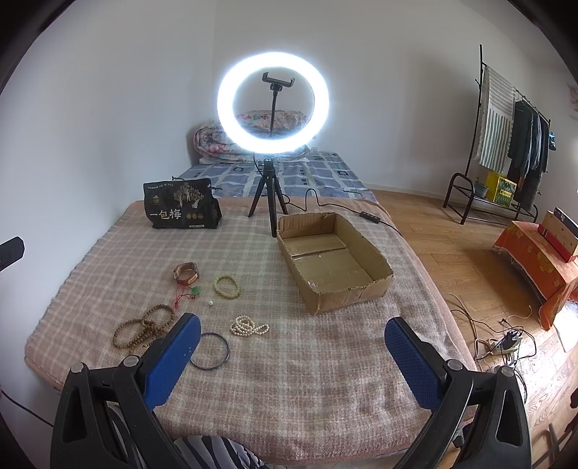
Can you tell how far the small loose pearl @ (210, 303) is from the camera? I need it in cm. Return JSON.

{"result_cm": 38.7}

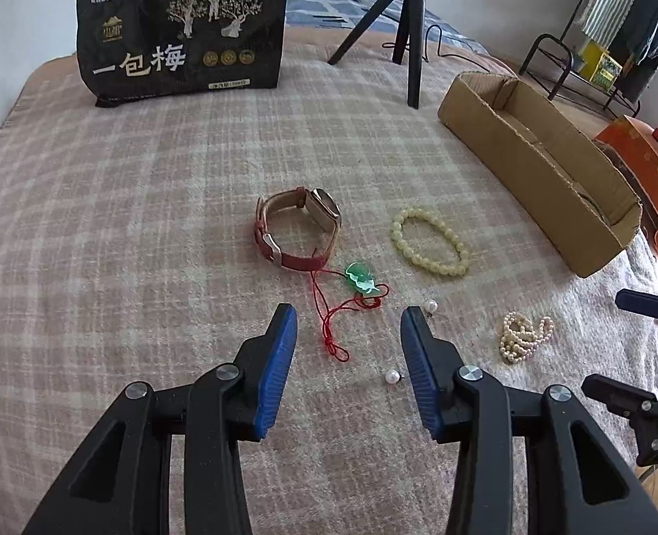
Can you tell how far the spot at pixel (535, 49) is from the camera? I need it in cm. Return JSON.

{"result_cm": 126.4}

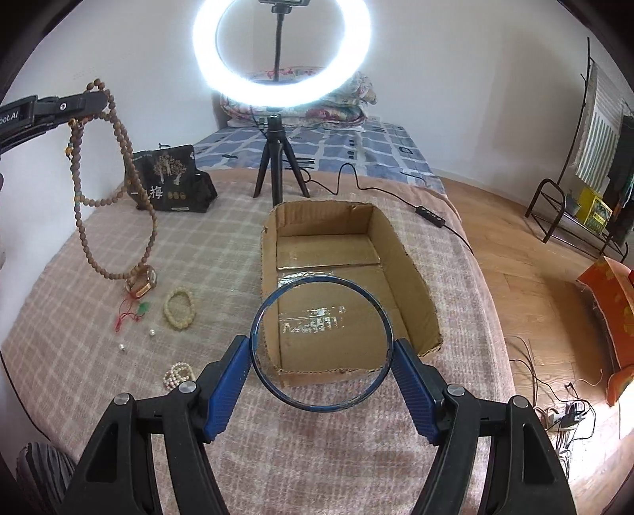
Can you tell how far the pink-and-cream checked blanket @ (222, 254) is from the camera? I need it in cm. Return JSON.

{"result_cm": 36.9}

